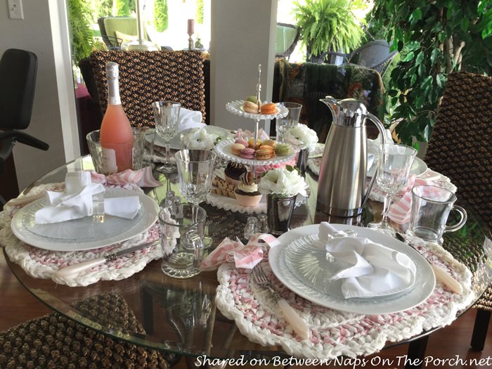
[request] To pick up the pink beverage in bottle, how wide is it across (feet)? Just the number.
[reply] 0.2
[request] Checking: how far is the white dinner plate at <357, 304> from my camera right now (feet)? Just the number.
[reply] 3.7
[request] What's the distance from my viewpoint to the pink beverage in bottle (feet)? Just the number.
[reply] 5.3
